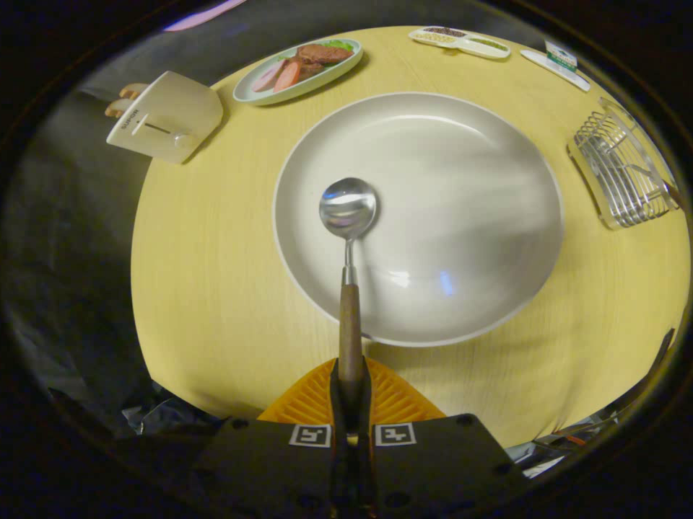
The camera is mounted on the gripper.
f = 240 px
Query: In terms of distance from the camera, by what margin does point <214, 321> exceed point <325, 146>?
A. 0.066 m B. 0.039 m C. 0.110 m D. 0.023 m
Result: B
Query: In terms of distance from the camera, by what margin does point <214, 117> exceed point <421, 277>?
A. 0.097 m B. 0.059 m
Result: A
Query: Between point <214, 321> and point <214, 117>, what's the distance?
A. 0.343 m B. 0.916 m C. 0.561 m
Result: A
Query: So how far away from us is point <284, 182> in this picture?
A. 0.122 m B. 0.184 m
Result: B
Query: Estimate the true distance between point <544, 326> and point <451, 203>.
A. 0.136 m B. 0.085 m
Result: A
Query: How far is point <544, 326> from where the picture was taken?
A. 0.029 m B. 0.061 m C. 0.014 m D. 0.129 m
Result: D
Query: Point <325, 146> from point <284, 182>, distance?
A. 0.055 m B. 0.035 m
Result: A
